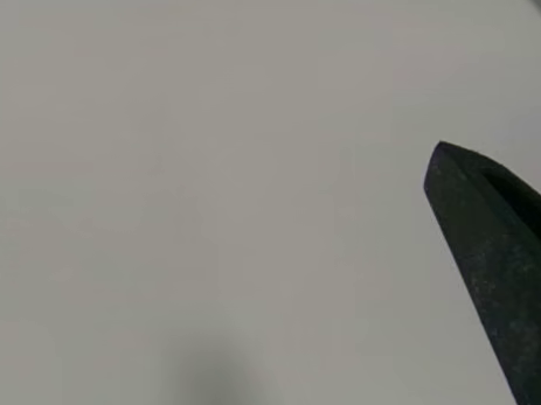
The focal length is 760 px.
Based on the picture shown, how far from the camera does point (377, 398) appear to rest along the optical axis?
190mm

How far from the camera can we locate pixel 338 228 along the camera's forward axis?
226mm

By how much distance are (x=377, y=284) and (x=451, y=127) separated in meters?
0.07

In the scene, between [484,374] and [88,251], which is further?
[88,251]

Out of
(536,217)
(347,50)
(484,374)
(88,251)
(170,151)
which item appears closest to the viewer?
(536,217)

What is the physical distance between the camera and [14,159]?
24.5 cm

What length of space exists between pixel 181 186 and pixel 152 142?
0.074ft

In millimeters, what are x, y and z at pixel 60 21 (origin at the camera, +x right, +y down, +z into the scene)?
(-87, -75, 300)

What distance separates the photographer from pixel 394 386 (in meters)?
0.19

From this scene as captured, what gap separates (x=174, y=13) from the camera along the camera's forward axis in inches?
11.94

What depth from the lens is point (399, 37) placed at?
288mm

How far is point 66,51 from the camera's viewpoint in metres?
0.29

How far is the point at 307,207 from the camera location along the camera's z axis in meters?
0.23

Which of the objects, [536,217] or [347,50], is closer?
[536,217]

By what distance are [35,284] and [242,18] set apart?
143 mm

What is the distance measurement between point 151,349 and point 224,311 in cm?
2.3

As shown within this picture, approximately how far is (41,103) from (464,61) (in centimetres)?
14.8

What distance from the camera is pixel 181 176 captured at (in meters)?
0.24

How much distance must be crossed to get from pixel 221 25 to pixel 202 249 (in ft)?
0.37

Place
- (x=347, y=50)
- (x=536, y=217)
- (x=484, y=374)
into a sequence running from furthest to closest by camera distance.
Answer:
(x=347, y=50)
(x=484, y=374)
(x=536, y=217)

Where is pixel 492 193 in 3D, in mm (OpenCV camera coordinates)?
(30, -1, 117)

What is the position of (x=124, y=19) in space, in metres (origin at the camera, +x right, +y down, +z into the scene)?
(-0.060, -0.075, 0.300)

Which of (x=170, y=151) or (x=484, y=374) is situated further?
(x=170, y=151)
